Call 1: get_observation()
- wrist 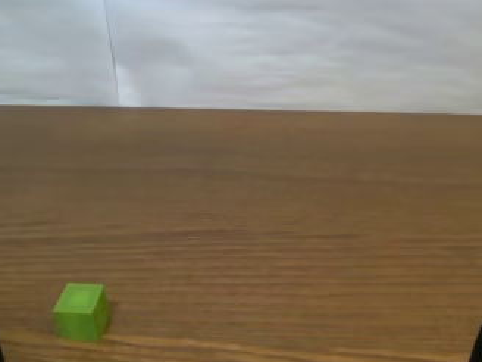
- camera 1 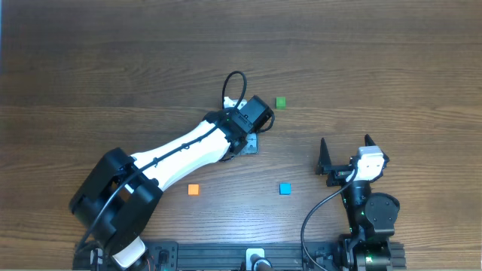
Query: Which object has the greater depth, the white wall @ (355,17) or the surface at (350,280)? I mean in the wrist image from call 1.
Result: The white wall @ (355,17)
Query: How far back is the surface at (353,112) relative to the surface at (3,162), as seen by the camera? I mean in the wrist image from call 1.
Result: 0.100 m
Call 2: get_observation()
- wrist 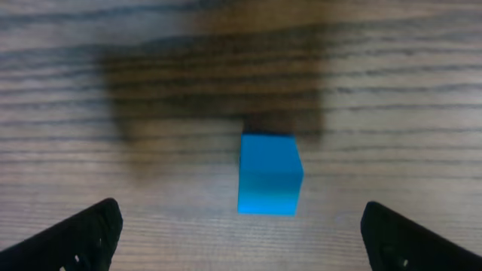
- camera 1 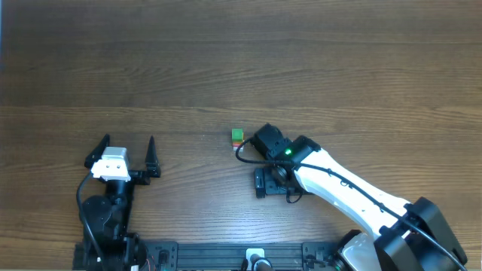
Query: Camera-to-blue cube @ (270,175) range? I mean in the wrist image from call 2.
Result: 0.099 m
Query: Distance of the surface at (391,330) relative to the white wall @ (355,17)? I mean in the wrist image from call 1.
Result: 0.382 m
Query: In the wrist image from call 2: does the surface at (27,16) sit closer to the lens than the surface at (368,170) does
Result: Yes
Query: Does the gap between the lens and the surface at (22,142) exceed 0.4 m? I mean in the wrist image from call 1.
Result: Yes
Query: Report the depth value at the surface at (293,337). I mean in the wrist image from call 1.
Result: 0.313 m
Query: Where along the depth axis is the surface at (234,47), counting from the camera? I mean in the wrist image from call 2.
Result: 0.098 m
